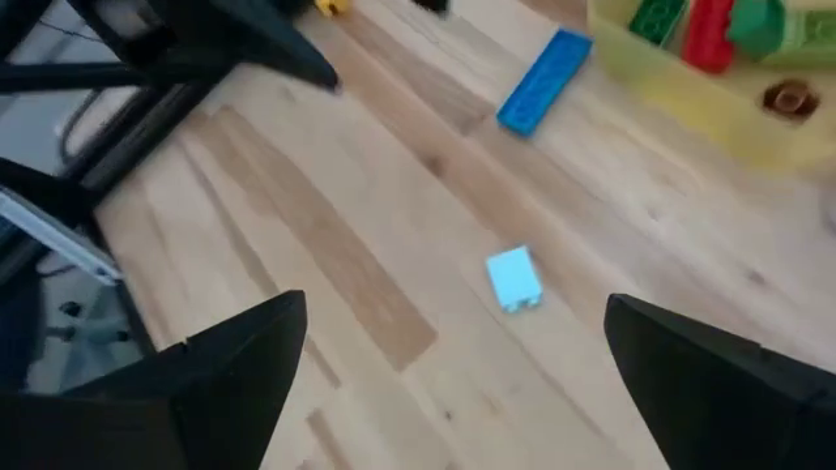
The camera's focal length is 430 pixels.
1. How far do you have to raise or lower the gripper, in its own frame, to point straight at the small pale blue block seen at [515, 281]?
Down 3.4 inches
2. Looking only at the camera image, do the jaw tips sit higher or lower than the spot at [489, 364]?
Higher
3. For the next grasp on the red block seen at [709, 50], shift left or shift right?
Right
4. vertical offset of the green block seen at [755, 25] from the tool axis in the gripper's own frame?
Up 3.5 inches
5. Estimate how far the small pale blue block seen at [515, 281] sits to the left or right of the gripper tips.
Right 2.3 inches
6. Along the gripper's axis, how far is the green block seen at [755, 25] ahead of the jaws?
~8.8 inches
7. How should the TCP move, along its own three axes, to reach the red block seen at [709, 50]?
Right 7.9 inches, then up 3.0 inches, then forward 9.6 inches
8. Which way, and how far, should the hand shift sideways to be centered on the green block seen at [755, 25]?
Right 8.5 inches
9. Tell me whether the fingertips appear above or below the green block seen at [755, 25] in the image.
Below
